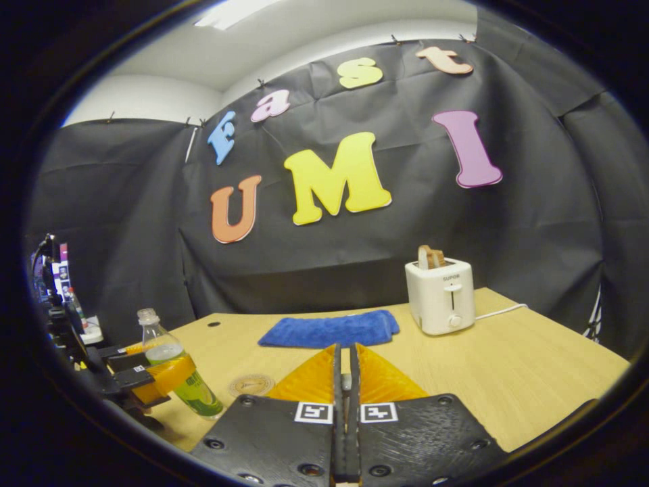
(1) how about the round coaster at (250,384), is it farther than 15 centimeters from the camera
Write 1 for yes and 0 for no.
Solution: 1
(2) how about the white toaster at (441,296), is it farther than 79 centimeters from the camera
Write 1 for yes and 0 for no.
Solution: 0
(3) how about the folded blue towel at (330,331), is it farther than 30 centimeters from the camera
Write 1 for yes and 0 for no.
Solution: 1
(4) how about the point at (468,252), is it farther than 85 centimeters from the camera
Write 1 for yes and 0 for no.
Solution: 0
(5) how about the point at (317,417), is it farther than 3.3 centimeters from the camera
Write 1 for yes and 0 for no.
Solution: 1
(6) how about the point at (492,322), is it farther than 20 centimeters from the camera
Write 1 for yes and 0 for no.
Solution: 1
